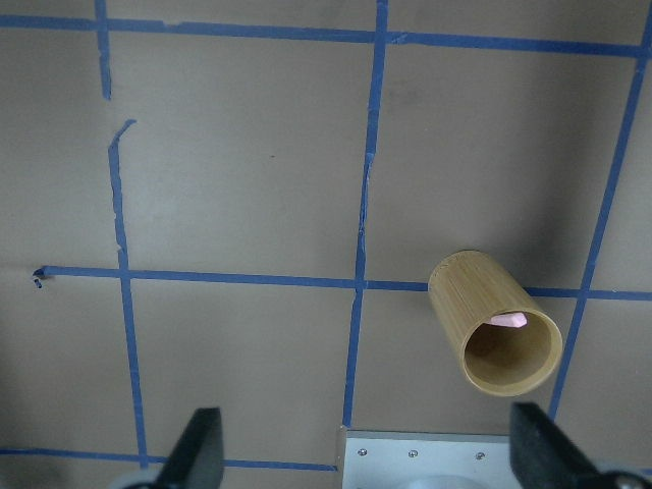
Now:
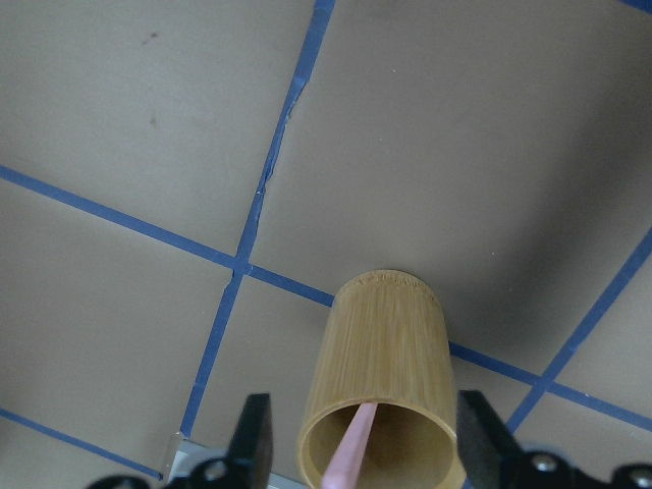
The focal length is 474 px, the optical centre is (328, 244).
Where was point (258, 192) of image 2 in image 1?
[360, 231]
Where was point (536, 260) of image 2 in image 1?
[549, 213]
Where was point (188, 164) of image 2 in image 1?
[310, 228]
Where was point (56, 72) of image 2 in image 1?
[213, 199]
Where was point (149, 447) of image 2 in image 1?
[322, 448]
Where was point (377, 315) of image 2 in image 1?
[469, 276]
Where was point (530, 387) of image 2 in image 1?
[576, 299]
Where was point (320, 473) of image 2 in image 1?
[479, 378]
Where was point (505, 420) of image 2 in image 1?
[567, 330]
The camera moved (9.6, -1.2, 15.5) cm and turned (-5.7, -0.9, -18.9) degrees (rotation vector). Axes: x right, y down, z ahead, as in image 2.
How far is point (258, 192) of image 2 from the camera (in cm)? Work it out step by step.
In image 1: (360, 231)
Lens distortion: small
Corrected for the turn = (360, 231) rotated by (5.7, 0.9, 18.9) degrees = (378, 197)
Shift in x = 378 - 258 = 120 px
Pixels from centre = 378 - 328 = 50 px
Depth = (focal length * move right - pixels from centre * move ahead) / shift = (474 * 9.6 - 50 * 15.5) / 120 = (4550.4 - 775) / 120 = 3775.4 / 120 = 31.5 cm
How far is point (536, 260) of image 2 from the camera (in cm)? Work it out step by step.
In image 1: (549, 213)
Lens distortion: small
Corrected for the turn = (549, 213) rotated by (5.7, 0.9, 18.9) degrees = (565, 241)
Shift in x = 565 - 536 = 29 px
Pixels from centre = 565 - 328 = 237 px
Depth = (focal length * move right - pixels from centre * move ahead) / shift = (474 * 9.6 - 237 * 15.5) / 29 = (4550.4 - 3673.5) / 29 = 876.9 / 29 = 30.2 cm
